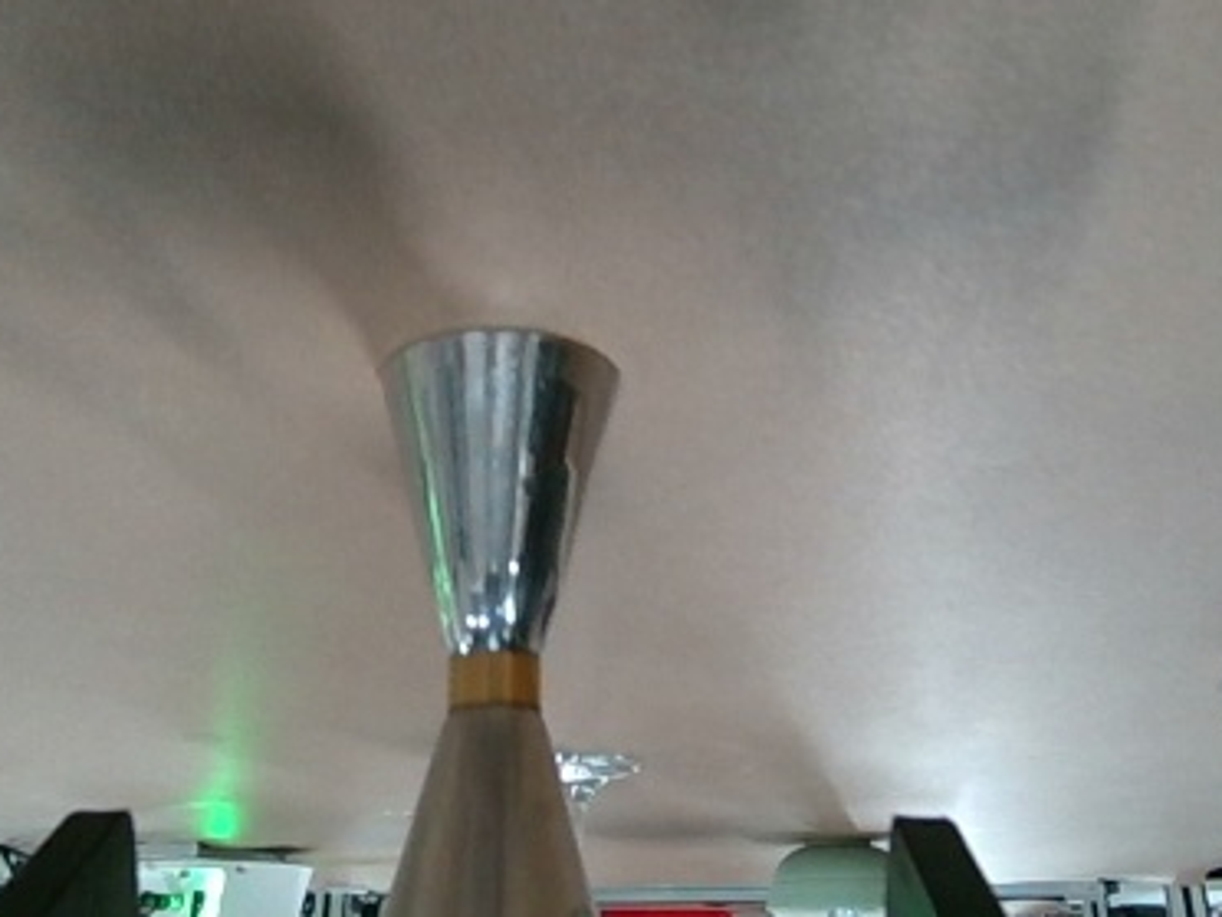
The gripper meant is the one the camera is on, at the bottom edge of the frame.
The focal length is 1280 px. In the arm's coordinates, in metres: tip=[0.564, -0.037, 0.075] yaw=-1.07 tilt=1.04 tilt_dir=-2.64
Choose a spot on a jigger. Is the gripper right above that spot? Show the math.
Jigger: pixel (484, 889)
Where the gripper would land: (511, 890)
Gap right in the picture ≈ -0.005 m
Gap up in the picture ≈ -0.007 m
Picture right, in the arm's axes = (cos(yaw), sin(yaw)) = (cos(-1.07), sin(-1.07)) = (0.480, -0.877)
Picture up, in the arm's axes = (-sin(yaw), cos(yaw)) = (0.877, 0.480)
Move = gap right · picture right + gap up · picture up = -0.005 · (0.480, -0.877) + (-0.007) · (0.877, 0.480) = (-0.009, 0.001) m
Goal = tip + move = (0.564, -0.037) + (-0.009, 0.001) = (0.555, -0.036) m
Distance to move = √((-0.009)² + 0.001²) = 0.009 m
Lined up (within 0.02 m)? 0.009 < 0.02, so yes
